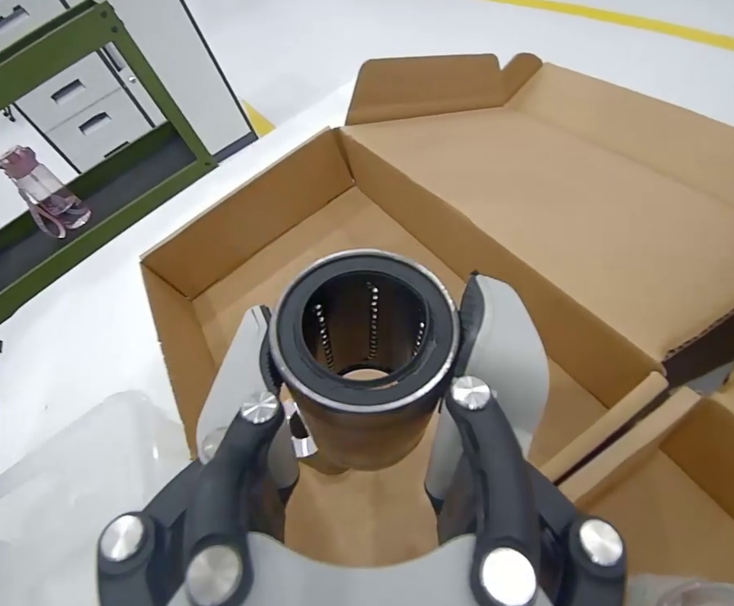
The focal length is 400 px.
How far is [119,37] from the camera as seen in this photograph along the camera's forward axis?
687 mm

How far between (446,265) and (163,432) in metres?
0.221

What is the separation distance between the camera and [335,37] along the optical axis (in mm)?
2342

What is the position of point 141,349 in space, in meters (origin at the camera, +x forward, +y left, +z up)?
(0.380, 0.221, -0.045)

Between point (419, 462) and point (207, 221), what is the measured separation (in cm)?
26.8

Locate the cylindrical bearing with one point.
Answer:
(367, 359)

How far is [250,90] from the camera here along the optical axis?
2.234 m

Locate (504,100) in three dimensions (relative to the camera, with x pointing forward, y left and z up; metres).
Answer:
(0.414, -0.146, 0.220)

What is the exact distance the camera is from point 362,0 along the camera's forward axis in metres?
2.592

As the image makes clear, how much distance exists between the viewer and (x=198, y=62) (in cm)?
166.8

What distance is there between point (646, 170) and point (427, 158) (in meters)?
0.189

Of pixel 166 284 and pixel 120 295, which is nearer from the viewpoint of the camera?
pixel 166 284

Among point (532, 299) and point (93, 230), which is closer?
point (532, 299)

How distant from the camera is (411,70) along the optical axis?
0.353m

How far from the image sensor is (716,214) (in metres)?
0.255

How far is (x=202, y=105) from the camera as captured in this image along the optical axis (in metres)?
1.753

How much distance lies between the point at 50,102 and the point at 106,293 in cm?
159.2

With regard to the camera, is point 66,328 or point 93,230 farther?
point 93,230
